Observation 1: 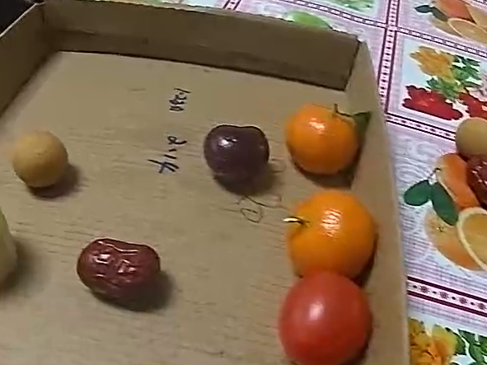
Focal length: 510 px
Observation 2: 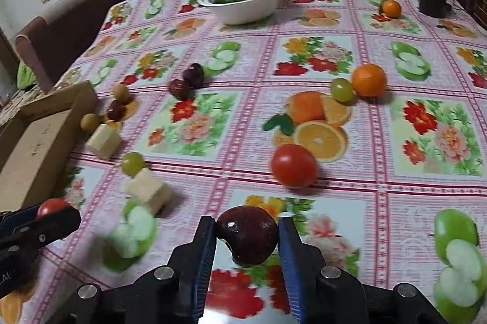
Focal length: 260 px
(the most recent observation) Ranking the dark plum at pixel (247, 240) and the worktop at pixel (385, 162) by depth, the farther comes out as the worktop.
